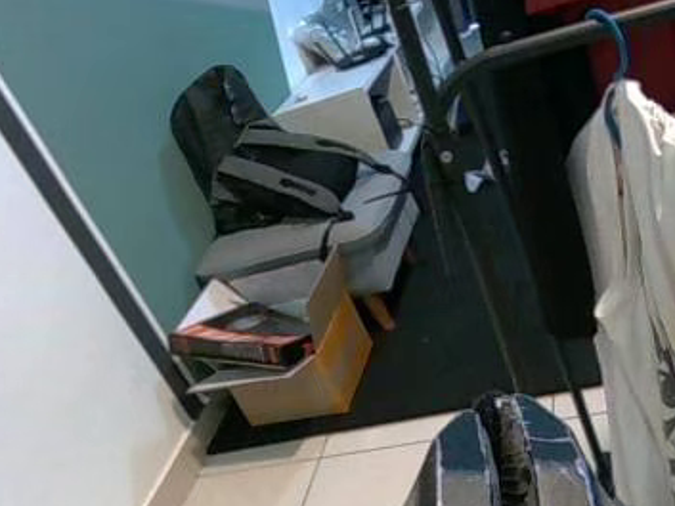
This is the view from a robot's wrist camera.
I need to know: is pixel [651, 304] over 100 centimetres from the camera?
no
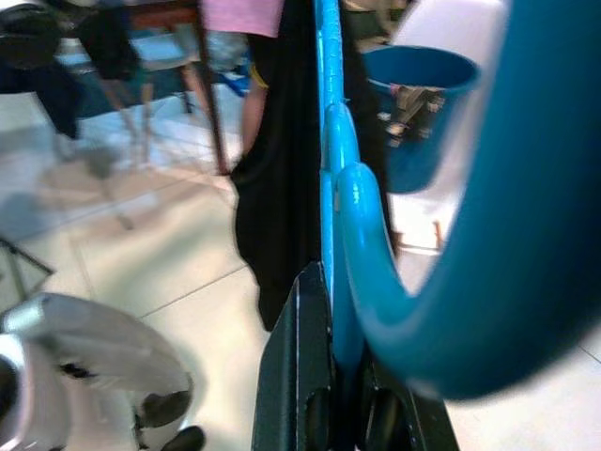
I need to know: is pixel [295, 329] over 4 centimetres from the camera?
yes
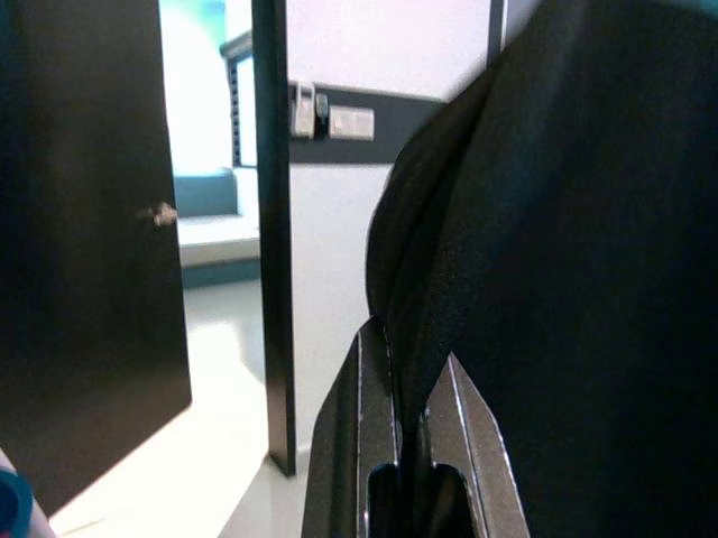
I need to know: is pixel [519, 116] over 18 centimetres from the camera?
no
